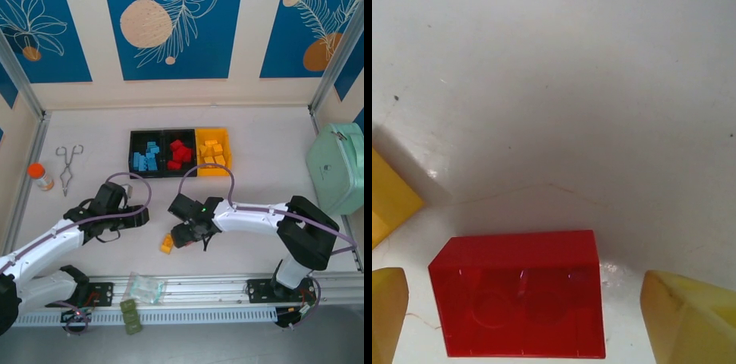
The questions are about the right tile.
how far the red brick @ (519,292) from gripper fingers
The red brick @ (519,292) is 0.6 centimetres away.
